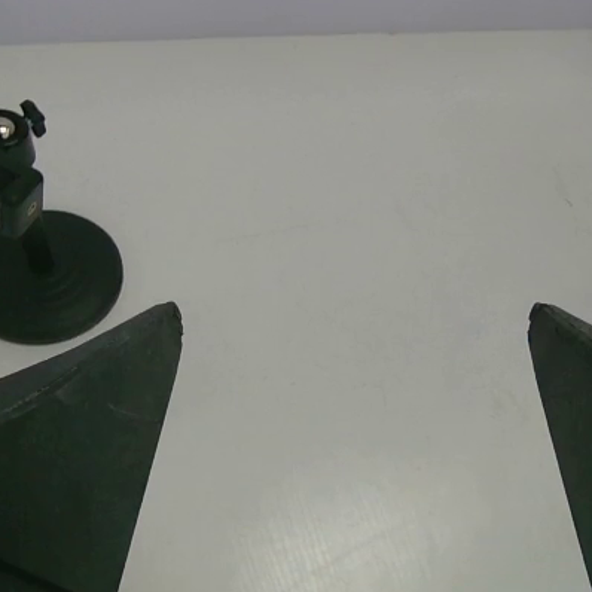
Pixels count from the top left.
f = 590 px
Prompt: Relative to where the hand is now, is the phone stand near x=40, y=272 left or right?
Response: left

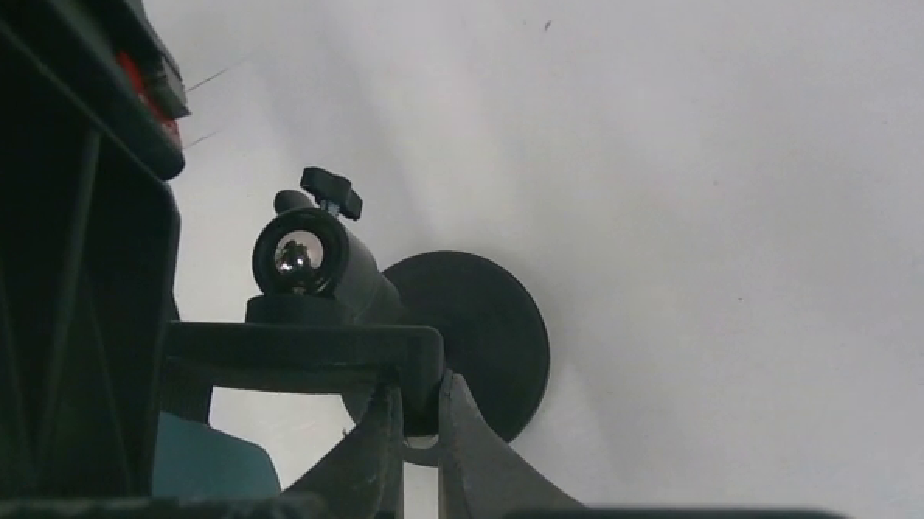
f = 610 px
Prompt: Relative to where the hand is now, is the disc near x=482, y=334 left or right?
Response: right

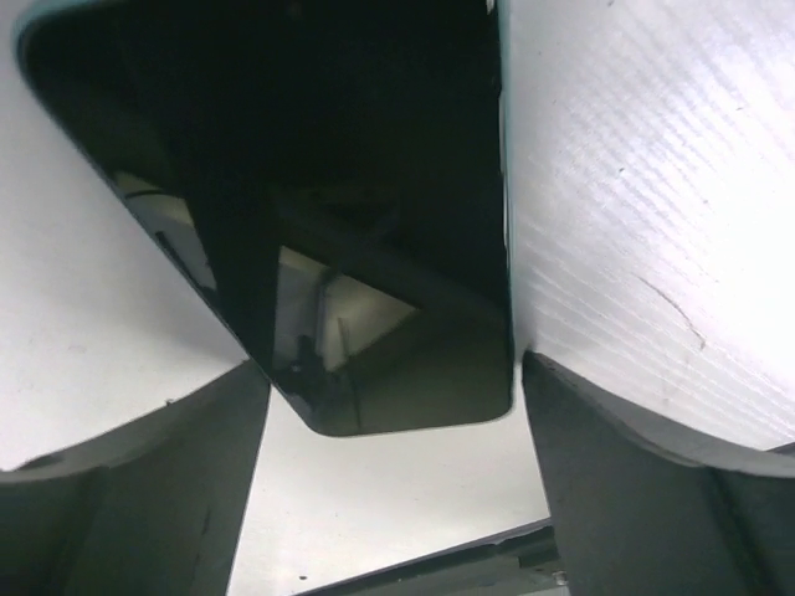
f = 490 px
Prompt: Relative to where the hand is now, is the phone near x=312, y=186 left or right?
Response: left

